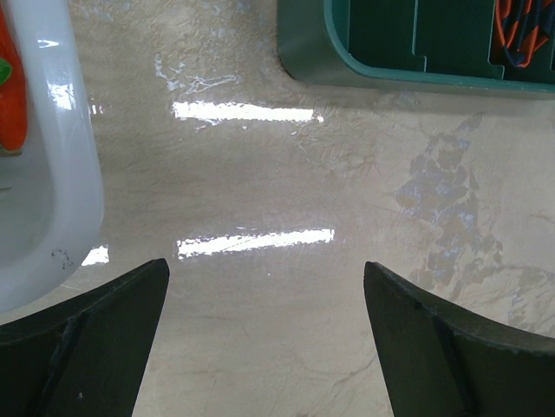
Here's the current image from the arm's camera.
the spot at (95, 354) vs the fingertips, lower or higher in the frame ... lower
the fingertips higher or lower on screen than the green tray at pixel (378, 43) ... lower
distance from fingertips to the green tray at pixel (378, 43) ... 157 mm
